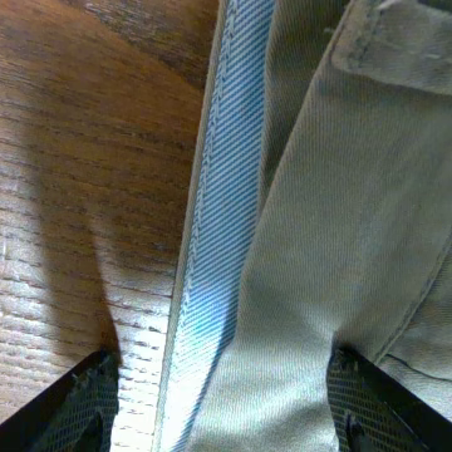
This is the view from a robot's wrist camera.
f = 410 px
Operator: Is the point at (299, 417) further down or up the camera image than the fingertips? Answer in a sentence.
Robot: The point at (299, 417) is further down in the camera image.
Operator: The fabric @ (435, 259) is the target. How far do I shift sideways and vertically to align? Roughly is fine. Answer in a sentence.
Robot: The horizontal and vertical correction to target the fabric @ (435, 259) is 0.05 m to the right and 0.02 m up.
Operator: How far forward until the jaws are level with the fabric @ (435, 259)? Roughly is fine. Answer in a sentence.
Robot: The axial distance from the jaws to the fabric @ (435, 259) is 0.01 m.
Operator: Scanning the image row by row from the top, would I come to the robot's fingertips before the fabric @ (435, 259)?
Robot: No.
